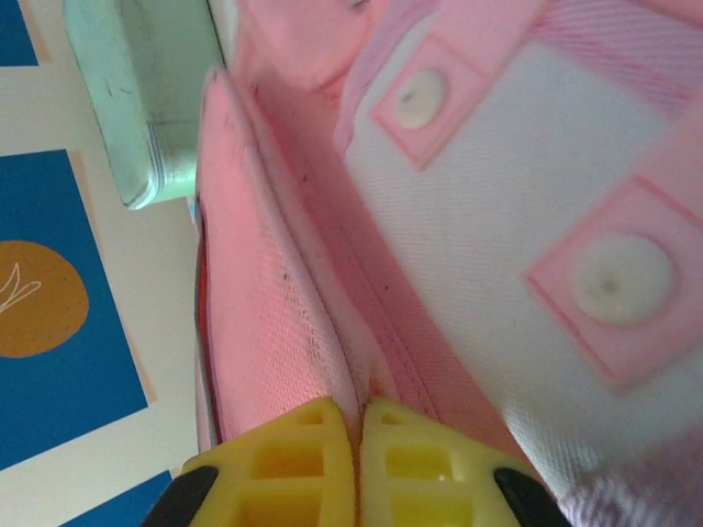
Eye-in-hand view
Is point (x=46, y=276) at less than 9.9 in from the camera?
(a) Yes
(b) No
b

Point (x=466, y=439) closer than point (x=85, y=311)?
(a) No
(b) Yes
b

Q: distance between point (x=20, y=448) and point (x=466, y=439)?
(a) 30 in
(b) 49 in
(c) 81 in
a

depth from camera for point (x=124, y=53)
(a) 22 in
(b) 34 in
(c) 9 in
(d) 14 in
d

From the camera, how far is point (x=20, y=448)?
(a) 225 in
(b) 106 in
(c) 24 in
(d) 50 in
c

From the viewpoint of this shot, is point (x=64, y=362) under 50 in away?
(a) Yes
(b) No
a

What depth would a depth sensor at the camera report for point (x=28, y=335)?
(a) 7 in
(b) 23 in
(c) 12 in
b

